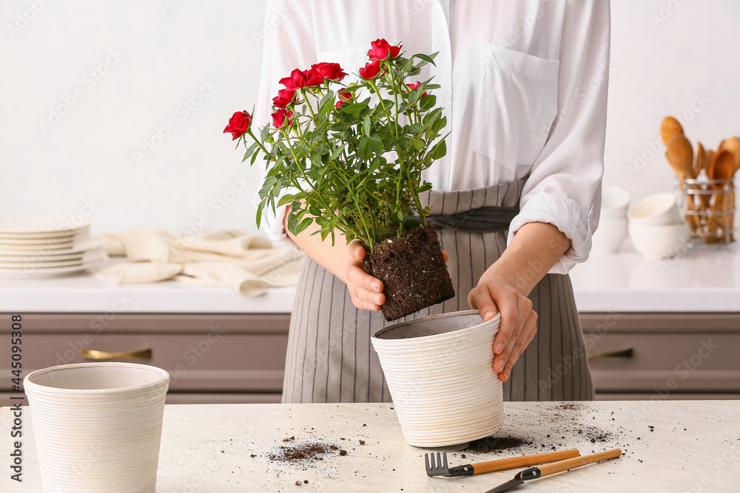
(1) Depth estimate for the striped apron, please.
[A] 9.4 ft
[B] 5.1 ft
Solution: B
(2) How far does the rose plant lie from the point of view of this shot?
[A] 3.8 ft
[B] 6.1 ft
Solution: A
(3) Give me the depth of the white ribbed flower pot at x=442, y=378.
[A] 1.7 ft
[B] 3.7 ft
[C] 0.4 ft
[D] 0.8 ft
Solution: B
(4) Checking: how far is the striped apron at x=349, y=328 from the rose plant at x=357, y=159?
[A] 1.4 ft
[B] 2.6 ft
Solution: A
